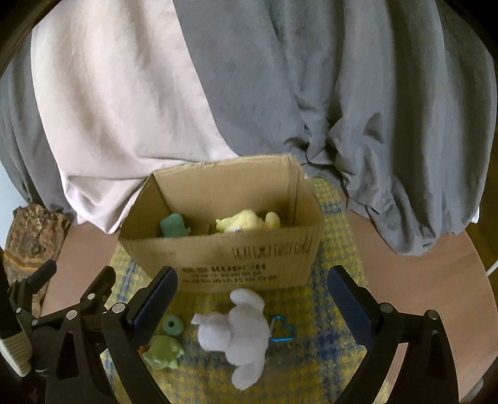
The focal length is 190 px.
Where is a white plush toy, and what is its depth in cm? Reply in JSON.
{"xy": [239, 333], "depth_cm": 19.4}
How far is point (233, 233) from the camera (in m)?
0.177
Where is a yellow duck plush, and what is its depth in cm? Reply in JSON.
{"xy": [246, 219], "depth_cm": 28.4}
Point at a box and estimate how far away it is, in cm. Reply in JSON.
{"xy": [206, 192], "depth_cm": 31.8}
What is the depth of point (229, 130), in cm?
39.2
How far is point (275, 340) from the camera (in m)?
0.222
